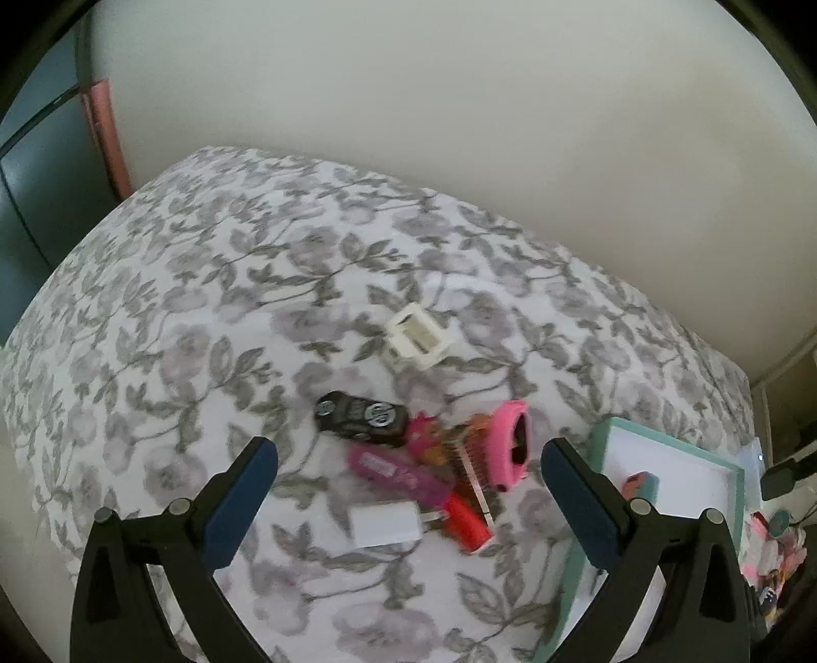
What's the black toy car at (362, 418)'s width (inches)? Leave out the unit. 1.3
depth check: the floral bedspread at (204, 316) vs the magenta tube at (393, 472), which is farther floral bedspread
